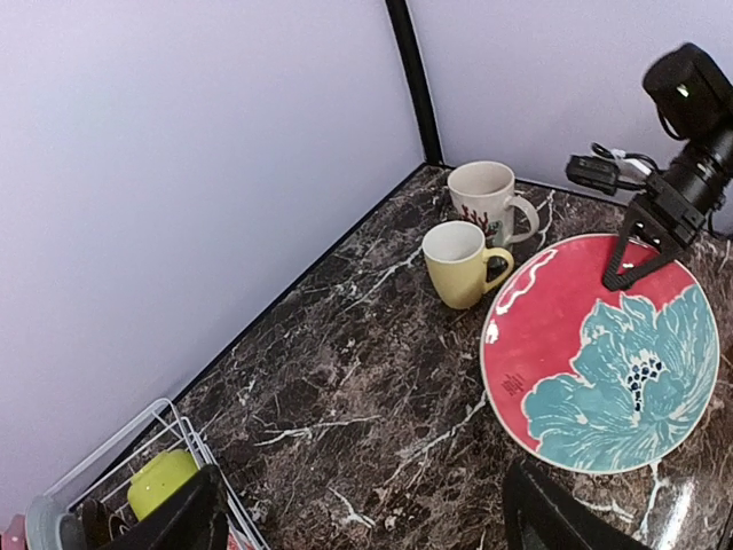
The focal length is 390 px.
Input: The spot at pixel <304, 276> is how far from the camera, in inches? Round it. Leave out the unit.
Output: 28
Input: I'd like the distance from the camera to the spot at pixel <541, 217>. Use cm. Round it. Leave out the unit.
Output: 62
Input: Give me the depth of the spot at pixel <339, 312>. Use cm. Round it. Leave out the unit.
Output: 60
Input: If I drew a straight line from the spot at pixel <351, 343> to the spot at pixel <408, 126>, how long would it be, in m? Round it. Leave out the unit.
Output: 0.51
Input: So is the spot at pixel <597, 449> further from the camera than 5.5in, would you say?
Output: Yes.
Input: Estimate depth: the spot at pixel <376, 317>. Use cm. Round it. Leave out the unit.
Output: 57
